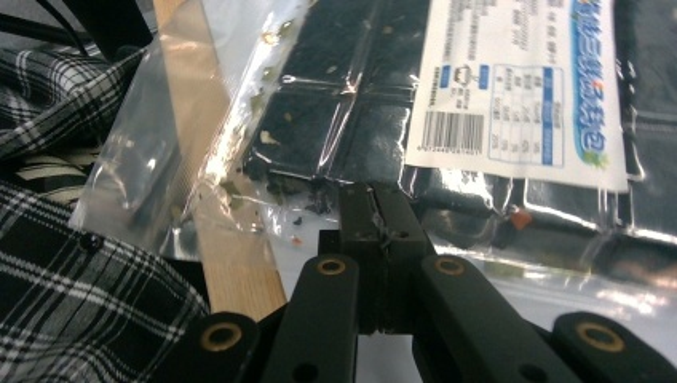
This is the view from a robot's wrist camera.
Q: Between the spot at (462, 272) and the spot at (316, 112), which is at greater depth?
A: the spot at (316, 112)
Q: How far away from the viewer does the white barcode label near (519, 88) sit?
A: 120 mm
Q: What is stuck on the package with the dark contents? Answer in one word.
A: Label
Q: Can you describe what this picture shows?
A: A black gripper with brass-coloured rings at its joints reaches toward a shiny clear plastic package with dark contents and a printed white label. Small dark and orange bits can be seen through the plastic near the gripper. Black and white plaid fabric and a strip of light wood are on the left.
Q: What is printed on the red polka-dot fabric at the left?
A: The fabric is black and white plaid, not red polka-dot.
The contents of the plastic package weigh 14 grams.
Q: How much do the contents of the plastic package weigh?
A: 14 grams
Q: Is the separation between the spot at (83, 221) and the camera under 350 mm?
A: yes
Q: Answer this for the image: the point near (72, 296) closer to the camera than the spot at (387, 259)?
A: no
